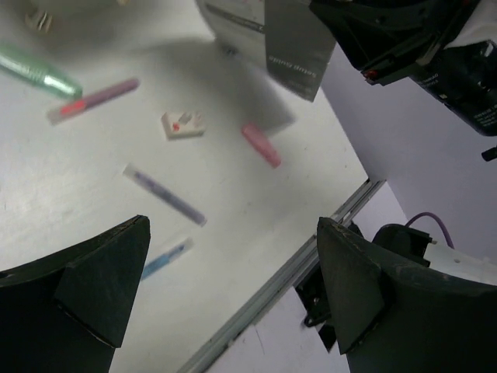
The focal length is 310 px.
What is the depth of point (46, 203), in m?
0.302
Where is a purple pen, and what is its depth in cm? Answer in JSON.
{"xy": [57, 116], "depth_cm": 32.9}
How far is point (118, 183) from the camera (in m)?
0.350
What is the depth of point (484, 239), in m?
0.623
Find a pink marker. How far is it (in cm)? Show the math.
Position in the image: (252, 134)
Edges: (246, 125), (278, 165)
Apparent size = sqrt((278 - 246)**2 + (165 - 125)**2) = 51 px
Actual size ~ 8.4 cm
Depth = focal length * actual size / apparent size = 310 * 8.4 / 51 = 51.1 cm
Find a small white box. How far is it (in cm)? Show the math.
Position in the image: (180, 124)
Edges: (163, 126), (204, 124)
Apparent size = sqrt((204 - 163)**2 + (126 - 124)**2) = 41 px
Actual size ~ 5.7 cm
Depth = focal length * actual size / apparent size = 310 * 5.7 / 41 = 43.1 cm
